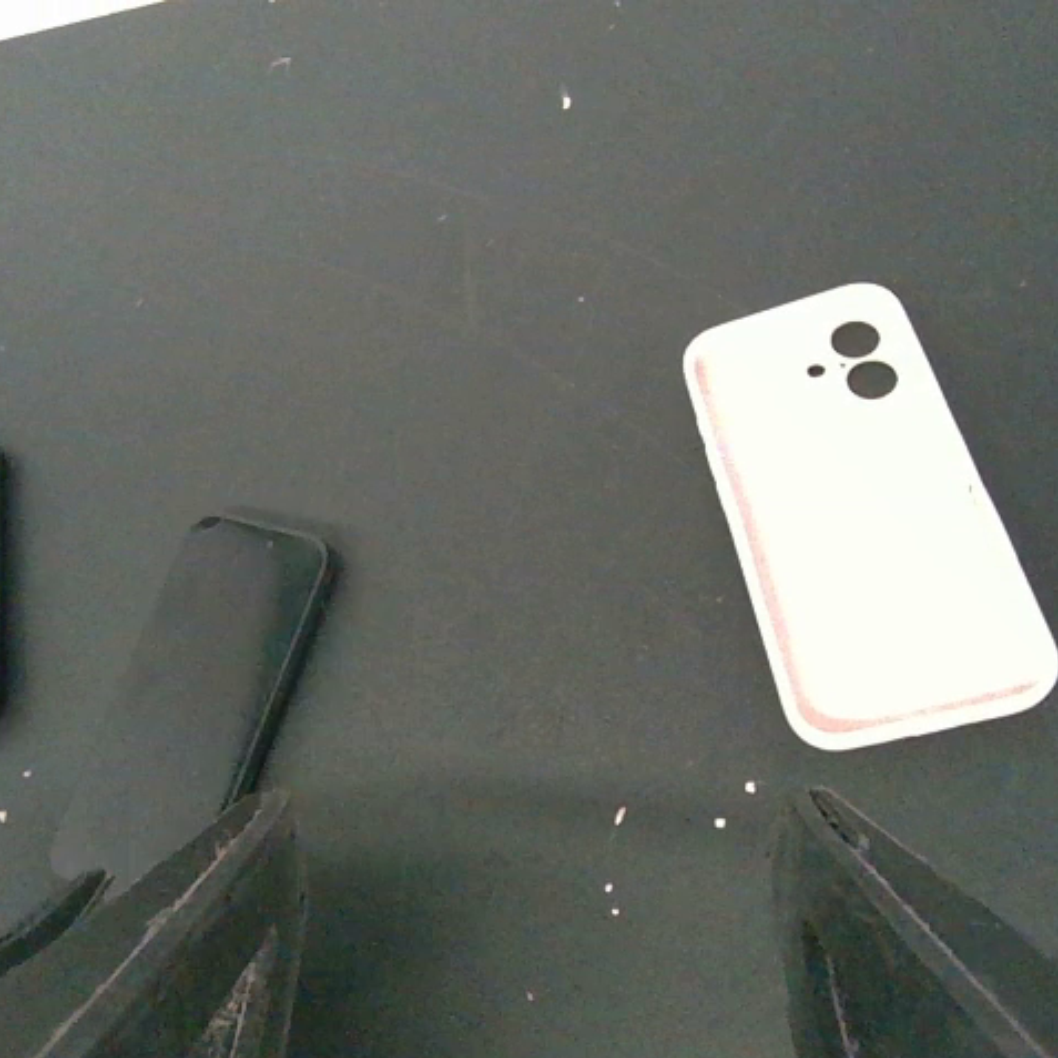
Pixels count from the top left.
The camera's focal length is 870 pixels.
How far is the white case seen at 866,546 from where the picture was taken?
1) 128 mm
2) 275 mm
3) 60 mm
2
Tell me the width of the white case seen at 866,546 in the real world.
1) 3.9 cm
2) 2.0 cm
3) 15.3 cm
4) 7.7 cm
4
